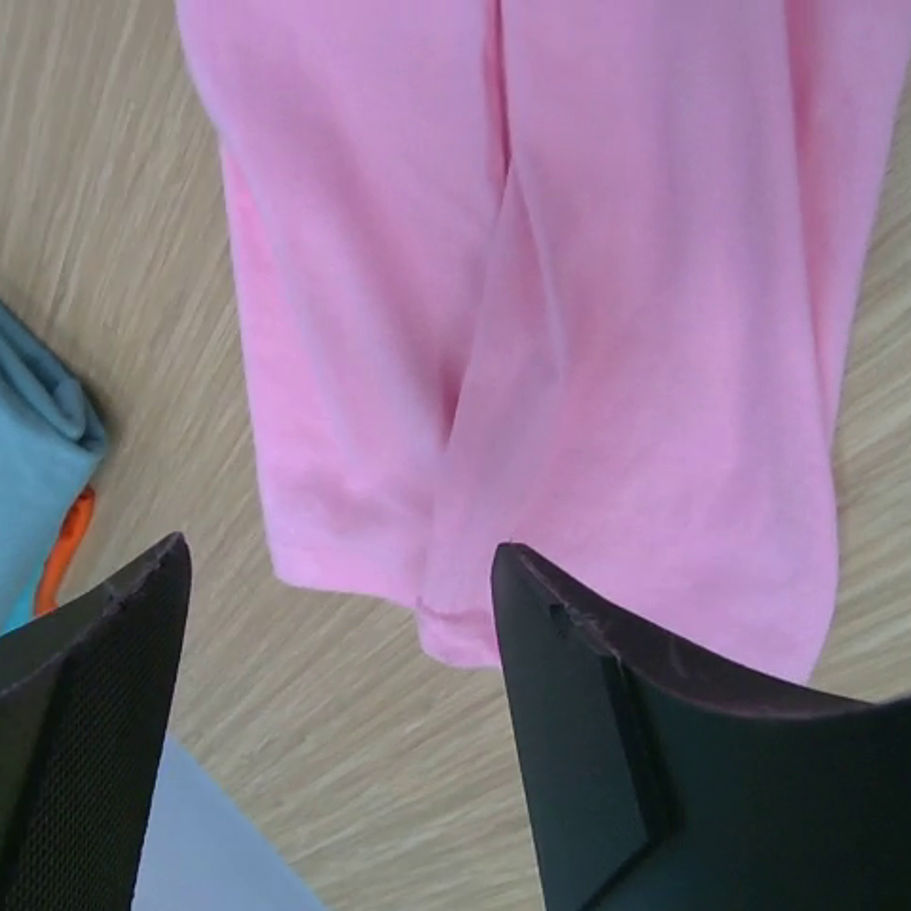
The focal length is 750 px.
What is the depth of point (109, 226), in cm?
32.5
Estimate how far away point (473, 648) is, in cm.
30.5
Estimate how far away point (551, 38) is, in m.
0.199
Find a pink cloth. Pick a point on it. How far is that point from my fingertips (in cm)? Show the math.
Where the fingertips would meet: pixel (347, 551), depth ≈ 14.9 cm
Pink cloth: pixel (549, 238), depth ≈ 22.2 cm
Forward = object depth − fingertip depth = 22.2 − 14.9 = 7.3 cm
Right of the fingertips ≈ 5.9 cm
Down from the fingertips ≈ -8.4 cm
Straight-line distance = √(forward² + right² + down²) = √(7.3² + 5.9² + (-8.4)²) = 12.6 cm
